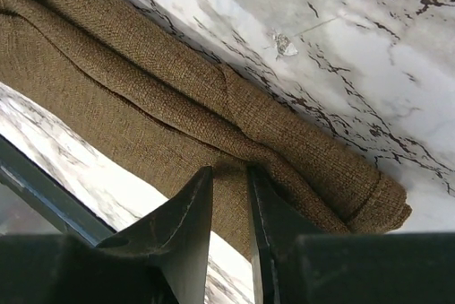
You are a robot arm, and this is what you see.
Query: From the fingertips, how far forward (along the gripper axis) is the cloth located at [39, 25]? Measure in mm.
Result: 47 millimetres
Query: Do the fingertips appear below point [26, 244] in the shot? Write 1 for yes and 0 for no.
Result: 0
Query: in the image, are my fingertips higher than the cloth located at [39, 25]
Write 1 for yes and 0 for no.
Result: 0
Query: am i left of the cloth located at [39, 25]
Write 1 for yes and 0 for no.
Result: 0
